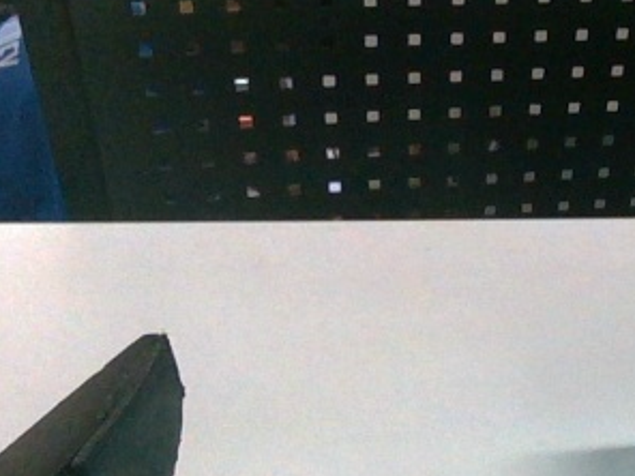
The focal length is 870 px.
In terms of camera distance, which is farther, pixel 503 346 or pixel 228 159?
pixel 228 159

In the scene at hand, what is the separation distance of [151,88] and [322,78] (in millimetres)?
145

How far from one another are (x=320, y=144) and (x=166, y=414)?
0.702 m

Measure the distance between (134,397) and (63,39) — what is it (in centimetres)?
69.3

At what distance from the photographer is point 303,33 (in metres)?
0.735

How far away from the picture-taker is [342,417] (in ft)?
1.419

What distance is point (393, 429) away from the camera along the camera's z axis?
42.3cm

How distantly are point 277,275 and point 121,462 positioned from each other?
1.429 ft

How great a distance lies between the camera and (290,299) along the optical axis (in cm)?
50.6

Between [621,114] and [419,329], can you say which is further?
[621,114]

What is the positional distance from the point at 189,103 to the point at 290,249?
0.882ft

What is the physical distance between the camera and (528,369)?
44.4 cm

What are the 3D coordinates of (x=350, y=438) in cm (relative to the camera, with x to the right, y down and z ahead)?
(1.7, 9.5, 42.0)

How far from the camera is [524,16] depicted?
72.4 centimetres

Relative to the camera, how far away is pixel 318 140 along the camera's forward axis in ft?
2.605

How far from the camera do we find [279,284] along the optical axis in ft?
1.702

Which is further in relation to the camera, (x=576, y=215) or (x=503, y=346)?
(x=576, y=215)

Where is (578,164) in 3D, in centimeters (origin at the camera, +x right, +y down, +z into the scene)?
(25.1, -7.1, 81.0)

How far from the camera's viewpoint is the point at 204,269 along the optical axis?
0.537 m

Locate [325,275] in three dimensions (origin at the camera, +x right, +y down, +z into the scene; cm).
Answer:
(0.6, 2.2, 52.2)

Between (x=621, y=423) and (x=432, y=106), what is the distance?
0.426m
